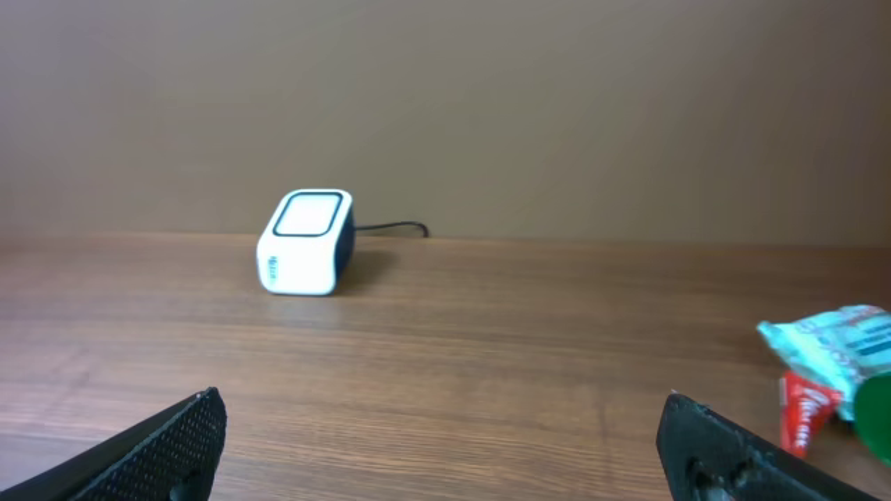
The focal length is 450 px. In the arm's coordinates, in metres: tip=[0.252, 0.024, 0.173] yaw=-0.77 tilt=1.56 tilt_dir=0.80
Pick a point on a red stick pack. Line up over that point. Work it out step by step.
Red stick pack: at (812, 401)
Spot straight below the gripper: below the image
Error right in the image ≈ 0.254 m
Error up in the image ≈ 0.168 m
Image right, in the arm's axes = (cos(yaw), sin(yaw)) = (cos(-0.77), sin(-0.77)) = (0.718, -0.696)
Image up, in the arm's axes = (-sin(yaw), cos(yaw)) = (0.696, 0.718)
Move = error right * image right + error up * image up = 0.254 * (0.718, -0.696) + 0.168 * (0.696, 0.718) = (0.299, -0.056) m
Target = tip + move = (0.252, 0.024) + (0.299, -0.056) = (0.551, -0.032) m
Distance to move = sqrt(0.299^2 + (-0.056)^2) = 0.304 m
Lined up before the move (within 0.02 m)? 0.304 >= 0.02, so no
